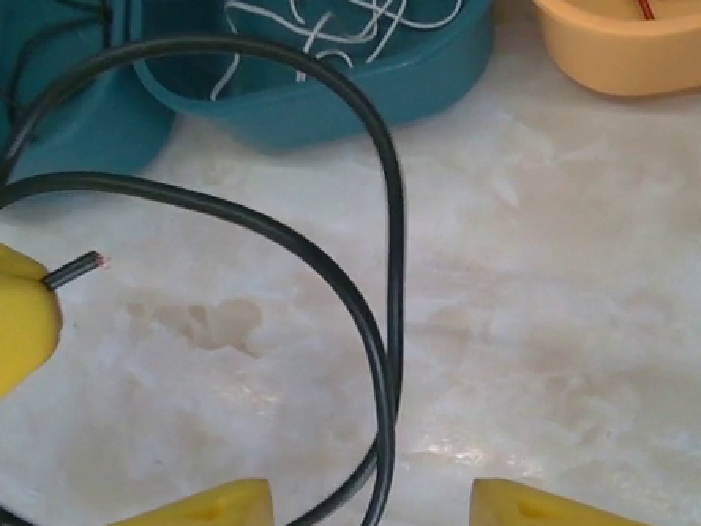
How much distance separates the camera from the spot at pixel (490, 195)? 27.5 cm
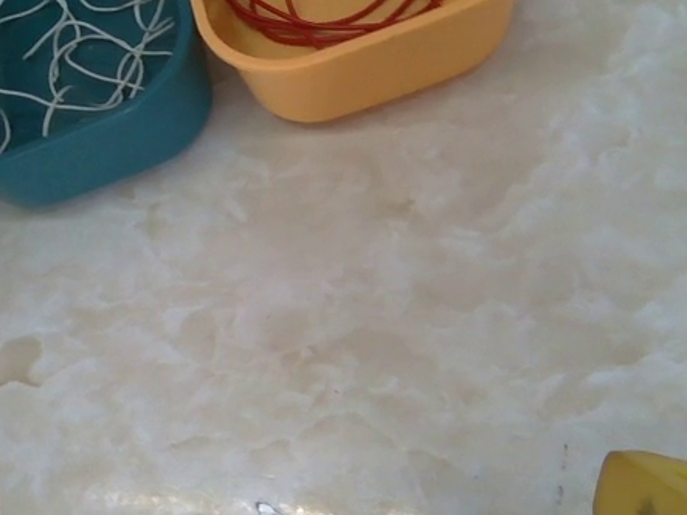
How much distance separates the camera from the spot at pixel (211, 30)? 27.9 cm
